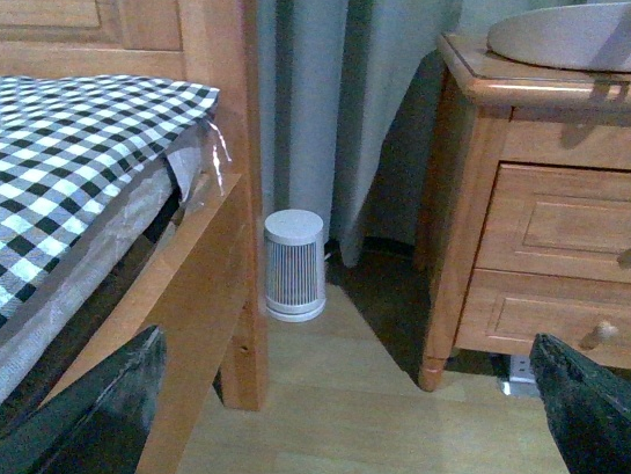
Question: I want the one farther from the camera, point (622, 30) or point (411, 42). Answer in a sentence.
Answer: Ranking point (622, 30) and point (411, 42) by depth, the farther comes out as point (411, 42).

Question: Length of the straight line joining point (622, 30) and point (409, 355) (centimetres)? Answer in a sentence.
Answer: The actual distance between point (622, 30) and point (409, 355) is close to 56.7 cm.

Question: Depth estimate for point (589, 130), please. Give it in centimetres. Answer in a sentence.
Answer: From the viewpoint of this photo, point (589, 130) is 50.0 cm away.

